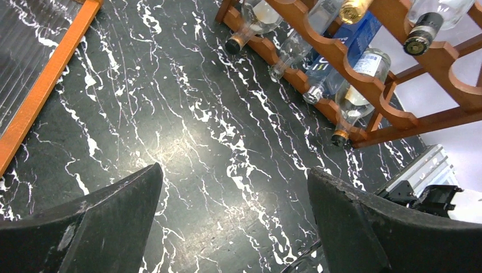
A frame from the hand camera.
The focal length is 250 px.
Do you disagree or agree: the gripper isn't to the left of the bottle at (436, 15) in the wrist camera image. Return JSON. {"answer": "disagree"}
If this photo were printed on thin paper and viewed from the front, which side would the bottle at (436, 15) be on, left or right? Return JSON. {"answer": "right"}
